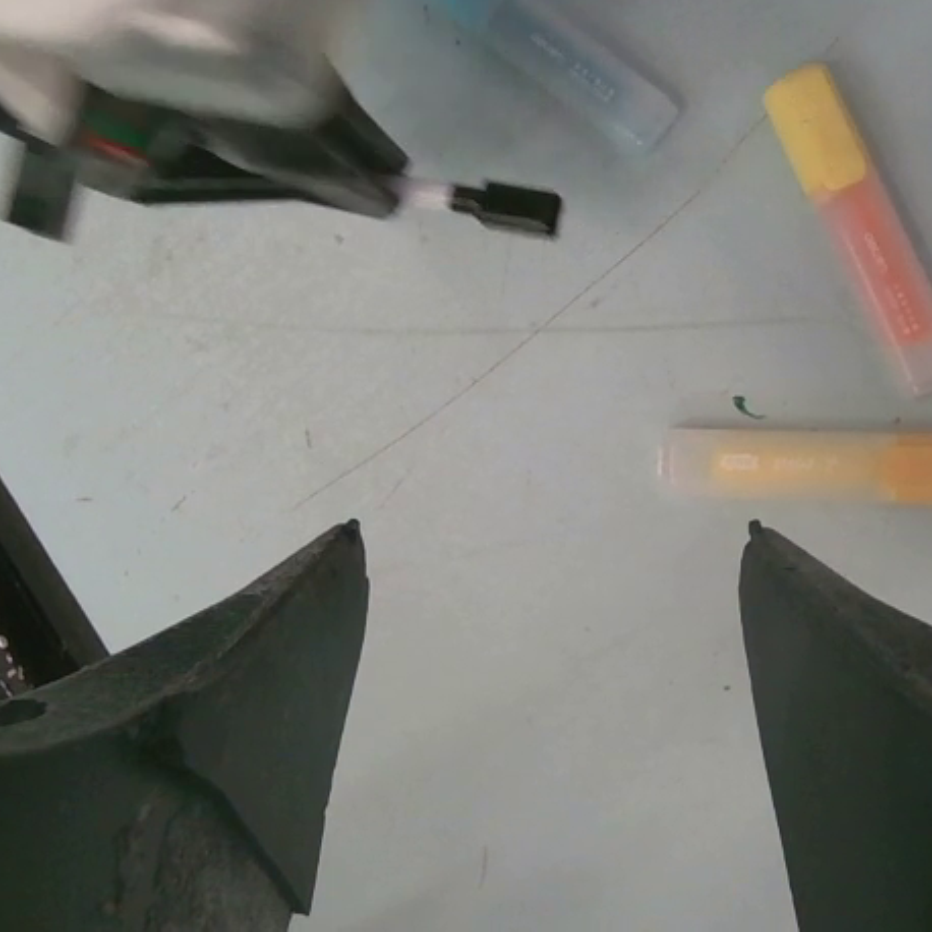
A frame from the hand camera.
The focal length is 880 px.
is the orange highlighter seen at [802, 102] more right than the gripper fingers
yes
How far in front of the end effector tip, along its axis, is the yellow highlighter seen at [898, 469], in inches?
3.6 inches
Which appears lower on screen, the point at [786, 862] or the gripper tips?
the point at [786, 862]
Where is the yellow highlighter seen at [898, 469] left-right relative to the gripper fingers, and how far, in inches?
4.4 inches to the right
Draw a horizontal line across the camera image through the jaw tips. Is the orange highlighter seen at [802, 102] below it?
no
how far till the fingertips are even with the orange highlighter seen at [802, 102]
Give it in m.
0.190 meters
